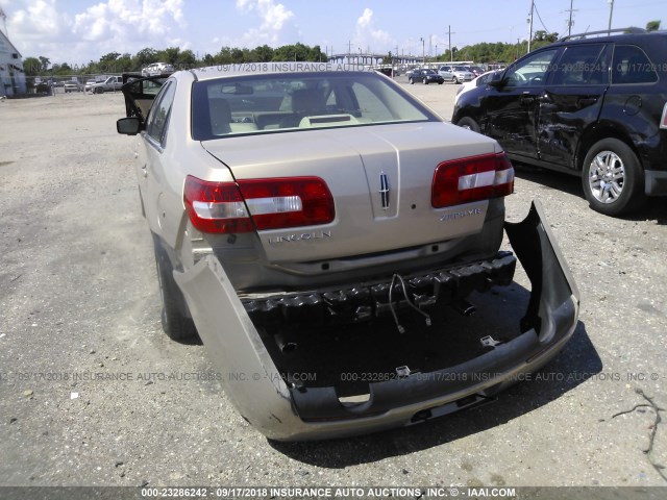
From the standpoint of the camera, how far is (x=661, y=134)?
5.32 meters

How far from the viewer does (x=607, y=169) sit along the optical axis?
5.97m

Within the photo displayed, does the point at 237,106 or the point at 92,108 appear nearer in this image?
the point at 237,106

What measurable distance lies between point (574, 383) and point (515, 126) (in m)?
4.86

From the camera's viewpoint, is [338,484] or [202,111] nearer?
[338,484]

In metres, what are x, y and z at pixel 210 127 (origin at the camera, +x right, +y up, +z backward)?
(-0.70, 0.69, -3.20)

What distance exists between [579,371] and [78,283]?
3958 mm

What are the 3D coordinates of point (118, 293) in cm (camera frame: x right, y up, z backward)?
(-177, -35, -464)

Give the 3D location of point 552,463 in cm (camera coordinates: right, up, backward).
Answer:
(101, -98, -260)

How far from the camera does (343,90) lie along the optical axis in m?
3.91

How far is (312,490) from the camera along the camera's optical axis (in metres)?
2.49

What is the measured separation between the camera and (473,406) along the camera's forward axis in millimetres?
2762

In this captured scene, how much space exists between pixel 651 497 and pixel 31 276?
487 centimetres

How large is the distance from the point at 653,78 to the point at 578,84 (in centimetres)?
97

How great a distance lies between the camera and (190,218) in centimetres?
267

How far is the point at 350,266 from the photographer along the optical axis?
2.79m

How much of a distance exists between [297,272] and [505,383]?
3.86 ft

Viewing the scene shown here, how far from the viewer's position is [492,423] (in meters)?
2.89

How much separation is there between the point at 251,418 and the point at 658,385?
7.29ft

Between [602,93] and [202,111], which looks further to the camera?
[602,93]

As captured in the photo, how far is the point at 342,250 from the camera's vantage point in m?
2.73

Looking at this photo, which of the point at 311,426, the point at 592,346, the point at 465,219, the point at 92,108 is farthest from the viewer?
the point at 92,108

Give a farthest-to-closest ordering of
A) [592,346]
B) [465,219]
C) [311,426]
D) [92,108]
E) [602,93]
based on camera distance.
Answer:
[92,108] > [602,93] > [592,346] > [465,219] > [311,426]
